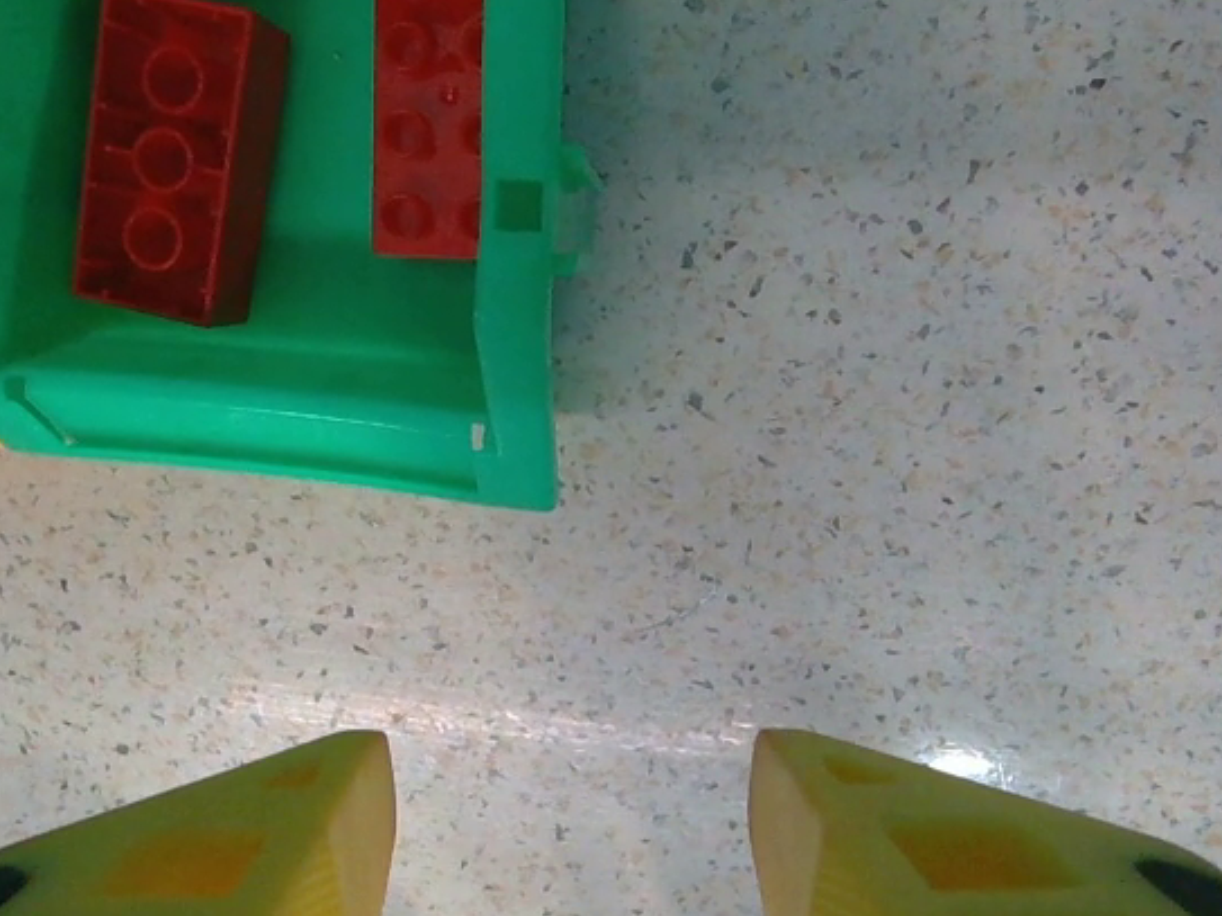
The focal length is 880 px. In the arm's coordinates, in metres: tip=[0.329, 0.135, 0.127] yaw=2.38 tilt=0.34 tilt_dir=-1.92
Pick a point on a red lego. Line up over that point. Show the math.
Red lego: pixel (190, 73)
Going straight down, the gripper lands at: (636, 524)
Error right in the image ≈ -0.088 m
Error up in the image ≈ 0.098 m
Image right, in the arm's axes = (cos(yaw), sin(yaw)) = (cos(2.38), sin(2.38)) = (-0.724, 0.690)
Image up, in the arm's axes = (-sin(yaw), cos(yaw)) = (-0.690, -0.724)
Move = error right · image right + error up · image up = -0.088 · (-0.724, 0.690) + 0.098 · (-0.690, -0.724) = (-0.004, -0.132) m
New position = tip + move = (0.329, 0.135) + (-0.004, -0.132) = (0.325, 0.003) m
Distance to move = √((-0.004)² + (-0.132)²) = 0.132 m
Lined up already (within 0.02 m)? 0.132 ≥ 0.02, so no
